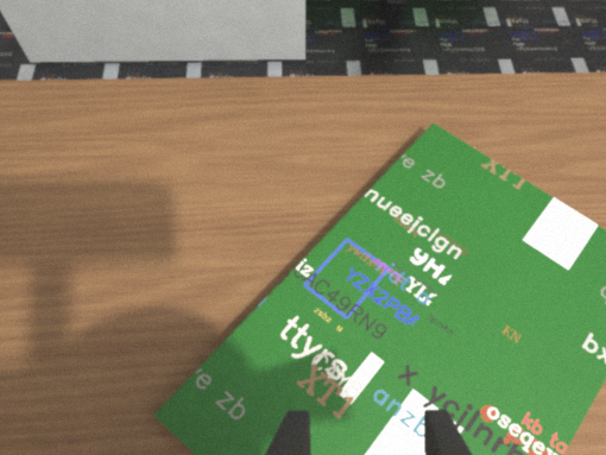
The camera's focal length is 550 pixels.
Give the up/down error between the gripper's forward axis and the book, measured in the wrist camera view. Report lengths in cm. up 0.4
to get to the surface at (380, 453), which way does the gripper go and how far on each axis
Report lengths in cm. right 0.7; down 4.2; forward 7.7
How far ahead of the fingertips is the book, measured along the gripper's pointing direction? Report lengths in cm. 10.9
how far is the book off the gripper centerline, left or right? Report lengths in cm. right 2.8
